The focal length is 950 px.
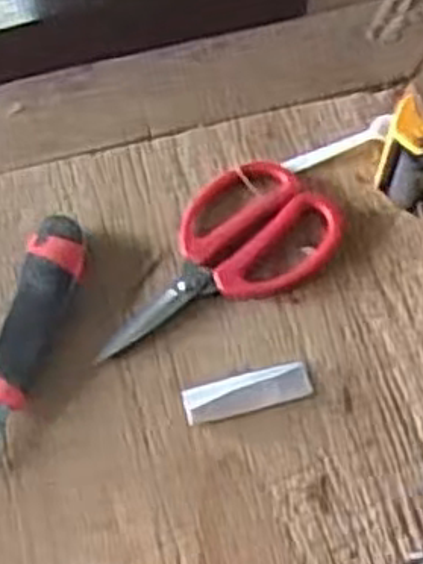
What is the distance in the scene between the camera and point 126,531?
53.7 centimetres

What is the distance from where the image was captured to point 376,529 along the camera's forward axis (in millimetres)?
540

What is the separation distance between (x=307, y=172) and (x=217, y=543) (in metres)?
0.280

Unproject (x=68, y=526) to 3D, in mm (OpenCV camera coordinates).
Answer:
(-83, 142, 541)

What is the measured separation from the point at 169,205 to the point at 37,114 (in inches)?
4.99

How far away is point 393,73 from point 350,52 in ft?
0.120

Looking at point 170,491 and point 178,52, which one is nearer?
point 170,491

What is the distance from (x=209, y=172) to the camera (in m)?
0.675

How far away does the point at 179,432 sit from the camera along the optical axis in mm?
572

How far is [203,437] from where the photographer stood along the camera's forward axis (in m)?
0.570

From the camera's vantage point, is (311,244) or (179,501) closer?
(179,501)

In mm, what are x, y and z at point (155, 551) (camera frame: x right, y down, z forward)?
(-32, 153, 530)

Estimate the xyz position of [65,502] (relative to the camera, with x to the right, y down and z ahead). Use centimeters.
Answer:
(-8.5, 13.0, 54.9)

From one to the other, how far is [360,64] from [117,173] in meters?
0.211

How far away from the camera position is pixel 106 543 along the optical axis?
534 millimetres

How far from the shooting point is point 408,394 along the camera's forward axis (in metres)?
0.586

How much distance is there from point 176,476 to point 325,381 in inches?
4.37

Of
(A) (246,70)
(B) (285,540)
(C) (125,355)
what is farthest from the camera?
(A) (246,70)

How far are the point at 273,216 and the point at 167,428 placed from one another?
6.55 inches

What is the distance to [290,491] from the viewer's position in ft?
1.804

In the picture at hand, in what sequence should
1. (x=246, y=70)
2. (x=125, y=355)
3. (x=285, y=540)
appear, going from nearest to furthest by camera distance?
(x=285, y=540), (x=125, y=355), (x=246, y=70)

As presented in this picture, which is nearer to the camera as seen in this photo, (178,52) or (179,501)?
(179,501)

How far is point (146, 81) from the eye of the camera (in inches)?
28.44
